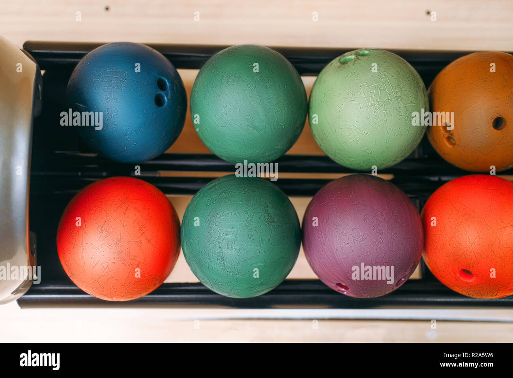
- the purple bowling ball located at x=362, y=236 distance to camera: 66 centimetres
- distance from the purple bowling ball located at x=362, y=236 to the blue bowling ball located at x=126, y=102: 47 centimetres
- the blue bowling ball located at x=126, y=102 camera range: 71 centimetres
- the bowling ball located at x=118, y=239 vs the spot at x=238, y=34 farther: The spot at x=238, y=34
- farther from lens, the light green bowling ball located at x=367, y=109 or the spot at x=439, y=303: The spot at x=439, y=303
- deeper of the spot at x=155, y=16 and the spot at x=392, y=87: The spot at x=155, y=16
